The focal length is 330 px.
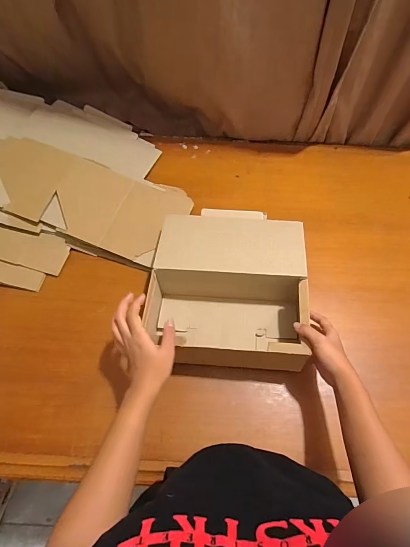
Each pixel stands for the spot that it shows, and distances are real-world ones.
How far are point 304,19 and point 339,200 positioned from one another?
338 mm

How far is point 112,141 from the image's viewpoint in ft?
2.707

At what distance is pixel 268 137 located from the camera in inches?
32.67

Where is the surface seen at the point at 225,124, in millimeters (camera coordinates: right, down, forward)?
(51, -345, 805)

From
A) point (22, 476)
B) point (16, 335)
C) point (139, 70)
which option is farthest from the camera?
point (139, 70)

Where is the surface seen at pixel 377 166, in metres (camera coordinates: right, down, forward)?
(0.411, -0.250, 0.779)

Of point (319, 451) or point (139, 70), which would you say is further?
point (139, 70)

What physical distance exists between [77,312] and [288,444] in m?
0.459

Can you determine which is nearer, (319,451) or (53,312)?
(319,451)

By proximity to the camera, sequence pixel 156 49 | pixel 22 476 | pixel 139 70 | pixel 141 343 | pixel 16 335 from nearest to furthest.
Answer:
1. pixel 141 343
2. pixel 22 476
3. pixel 16 335
4. pixel 156 49
5. pixel 139 70

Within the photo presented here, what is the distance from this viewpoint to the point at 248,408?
0.548 meters

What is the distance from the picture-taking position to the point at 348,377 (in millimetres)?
438

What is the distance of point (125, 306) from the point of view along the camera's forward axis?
1.628 ft

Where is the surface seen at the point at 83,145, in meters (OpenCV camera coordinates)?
(-0.272, -0.285, 0.799)

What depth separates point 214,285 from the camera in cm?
68.5

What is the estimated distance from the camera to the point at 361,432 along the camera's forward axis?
0.400m

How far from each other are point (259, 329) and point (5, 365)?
1.546ft

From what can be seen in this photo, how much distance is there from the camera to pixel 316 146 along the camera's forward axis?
33.36 inches

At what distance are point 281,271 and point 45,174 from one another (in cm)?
52.6

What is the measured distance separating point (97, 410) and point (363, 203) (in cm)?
69.8

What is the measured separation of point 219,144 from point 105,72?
31.4 centimetres

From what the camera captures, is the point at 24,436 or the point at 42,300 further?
the point at 42,300

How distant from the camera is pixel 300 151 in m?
0.835
